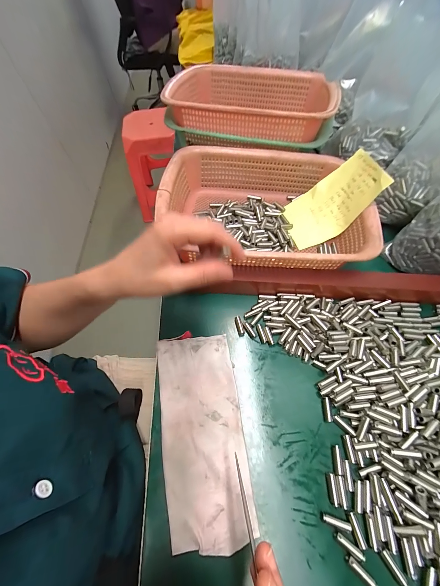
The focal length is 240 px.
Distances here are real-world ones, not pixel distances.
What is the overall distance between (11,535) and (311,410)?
258 mm

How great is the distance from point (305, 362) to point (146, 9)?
1813mm

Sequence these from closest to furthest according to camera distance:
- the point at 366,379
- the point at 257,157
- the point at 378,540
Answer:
the point at 378,540 < the point at 366,379 < the point at 257,157

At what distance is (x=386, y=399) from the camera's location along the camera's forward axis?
0.256 metres

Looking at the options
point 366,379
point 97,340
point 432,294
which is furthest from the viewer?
point 97,340

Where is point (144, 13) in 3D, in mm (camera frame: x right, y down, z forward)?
(-390, -1449, 1232)

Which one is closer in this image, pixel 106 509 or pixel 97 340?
pixel 106 509

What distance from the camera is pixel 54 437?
0.172 m

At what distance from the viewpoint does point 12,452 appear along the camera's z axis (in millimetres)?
145

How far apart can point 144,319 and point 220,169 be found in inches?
12.62

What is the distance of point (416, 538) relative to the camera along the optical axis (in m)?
0.208

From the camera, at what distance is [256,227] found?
38.5cm

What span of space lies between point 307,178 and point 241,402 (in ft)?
1.241

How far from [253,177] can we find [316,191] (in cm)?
11.0

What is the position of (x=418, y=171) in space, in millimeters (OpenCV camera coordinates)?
(293, -180, 352)

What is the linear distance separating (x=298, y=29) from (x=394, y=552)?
0.876 m

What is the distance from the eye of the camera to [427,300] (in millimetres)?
328

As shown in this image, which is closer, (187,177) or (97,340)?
(187,177)

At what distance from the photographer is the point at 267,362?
0.976 ft

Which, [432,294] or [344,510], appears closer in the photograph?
[344,510]

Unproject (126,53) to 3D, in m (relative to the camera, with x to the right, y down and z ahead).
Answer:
(-0.603, -1.544, 1.530)

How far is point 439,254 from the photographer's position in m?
0.306

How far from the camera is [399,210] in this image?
0.374m
